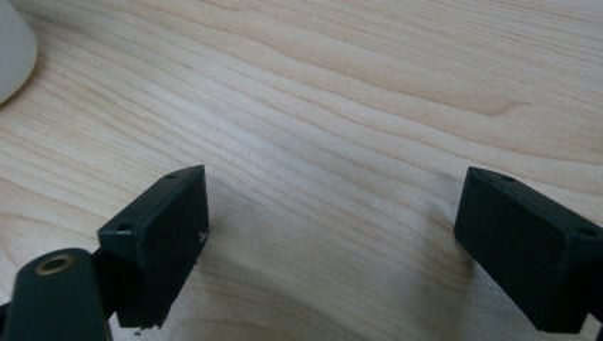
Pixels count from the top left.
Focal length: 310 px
Q: Determine the distance from the spot at pixel [467, 93] to the spot at pixel [266, 111].
a) 4 in b) 15 in c) 7 in
A: a
Q: What is the distance between the camera and the spot at pixel [509, 246]?
a) 5 in b) 3 in
A: b
Q: i need the depth for the spot at pixel [259, 19]
a) 6 in b) 10 in
A: a
Q: Could you check if the spot at pixel [266, 111] is closer to the camera than 2.7 in?
a) No b) Yes
A: a
Q: How much is the distance from the spot at pixel [509, 246] to the spot at pixel [451, 57]?
a) 3 in b) 4 in c) 6 in
A: b
